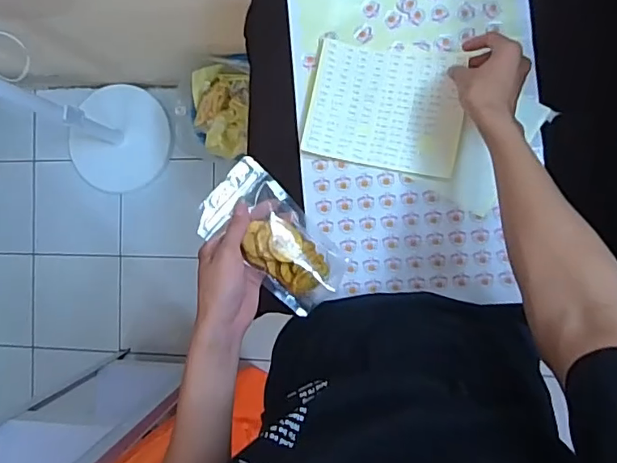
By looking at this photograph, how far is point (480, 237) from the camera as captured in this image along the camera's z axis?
72.8 centimetres

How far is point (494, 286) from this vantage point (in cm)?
72.0

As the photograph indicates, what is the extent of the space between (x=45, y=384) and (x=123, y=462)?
1003mm

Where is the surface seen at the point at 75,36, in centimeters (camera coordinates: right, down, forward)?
(-52.0, -43.5, 110.2)

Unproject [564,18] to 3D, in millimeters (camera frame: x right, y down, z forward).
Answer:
(333, -279, 697)

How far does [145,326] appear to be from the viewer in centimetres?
157.6

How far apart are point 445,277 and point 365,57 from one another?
0.329 meters

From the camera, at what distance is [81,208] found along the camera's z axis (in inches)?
65.36

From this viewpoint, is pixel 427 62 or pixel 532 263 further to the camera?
pixel 427 62

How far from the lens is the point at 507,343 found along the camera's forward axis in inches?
21.55

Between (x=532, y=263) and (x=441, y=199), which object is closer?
(x=532, y=263)

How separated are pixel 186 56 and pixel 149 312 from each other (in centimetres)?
82.5

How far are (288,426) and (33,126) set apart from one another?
1.537 m

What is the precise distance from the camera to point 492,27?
0.719 metres

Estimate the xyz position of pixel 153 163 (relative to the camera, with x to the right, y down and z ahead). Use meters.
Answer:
(-0.475, -0.207, 1.529)

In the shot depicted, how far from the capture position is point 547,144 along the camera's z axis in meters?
0.706

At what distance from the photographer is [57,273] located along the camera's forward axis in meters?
1.657

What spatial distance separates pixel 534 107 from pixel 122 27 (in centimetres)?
82.8

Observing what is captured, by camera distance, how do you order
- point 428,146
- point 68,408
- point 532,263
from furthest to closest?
point 68,408 > point 428,146 > point 532,263

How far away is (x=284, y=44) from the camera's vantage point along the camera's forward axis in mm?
741

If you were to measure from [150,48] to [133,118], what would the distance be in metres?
0.431

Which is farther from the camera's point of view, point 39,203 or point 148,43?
point 39,203

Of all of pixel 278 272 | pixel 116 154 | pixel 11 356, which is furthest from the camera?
pixel 11 356
